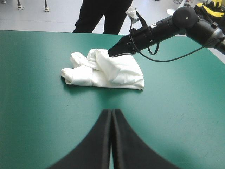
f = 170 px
From the image, the width of the T-shirt @ (116,72) is estimated at 13.7cm.
Measured from the camera, the T-shirt @ (116,72) is 57.4cm away.
At full length, the T-shirt @ (116,72) measures close to 24.8cm.
